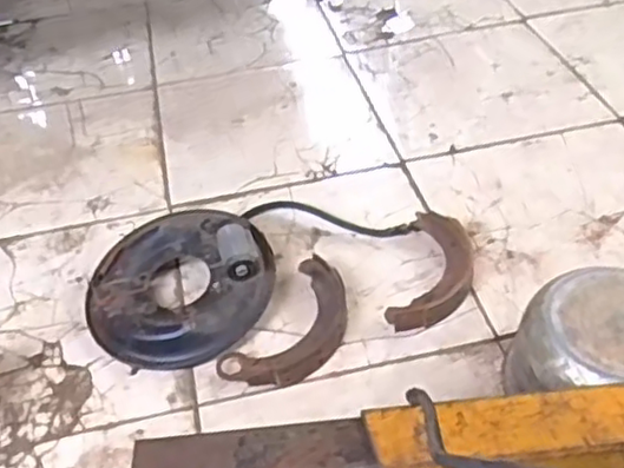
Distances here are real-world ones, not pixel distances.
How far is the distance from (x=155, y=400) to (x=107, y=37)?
99.6 cm

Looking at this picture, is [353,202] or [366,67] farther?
[366,67]

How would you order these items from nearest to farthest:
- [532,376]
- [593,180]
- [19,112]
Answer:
[532,376], [593,180], [19,112]

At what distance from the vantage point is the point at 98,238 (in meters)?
1.214

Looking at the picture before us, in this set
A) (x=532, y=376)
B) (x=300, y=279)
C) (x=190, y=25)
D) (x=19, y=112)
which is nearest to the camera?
(x=532, y=376)

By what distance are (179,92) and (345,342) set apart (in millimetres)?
716

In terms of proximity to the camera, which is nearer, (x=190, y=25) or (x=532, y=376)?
(x=532, y=376)

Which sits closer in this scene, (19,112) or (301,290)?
(301,290)

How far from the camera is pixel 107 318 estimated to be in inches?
41.65

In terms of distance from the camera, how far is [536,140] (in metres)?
1.334

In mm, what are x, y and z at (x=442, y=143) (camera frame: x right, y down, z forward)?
(230, -160, 1342)

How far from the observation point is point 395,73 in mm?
1526

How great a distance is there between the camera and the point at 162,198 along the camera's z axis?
1.276 meters

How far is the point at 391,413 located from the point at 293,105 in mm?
822

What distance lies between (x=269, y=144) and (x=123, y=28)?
0.595 meters

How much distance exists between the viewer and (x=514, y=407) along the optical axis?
0.747 m

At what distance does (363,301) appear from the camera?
108.1 centimetres

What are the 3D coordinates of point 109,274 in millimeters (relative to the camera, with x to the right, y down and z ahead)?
(-294, 58, 1099)

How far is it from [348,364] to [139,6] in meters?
1.149

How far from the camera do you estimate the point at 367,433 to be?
74.0 cm

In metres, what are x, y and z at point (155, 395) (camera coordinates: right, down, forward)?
(-0.203, 0.209, 0.986)

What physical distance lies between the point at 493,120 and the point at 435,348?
54.6 cm

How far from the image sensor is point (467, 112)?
1399 millimetres
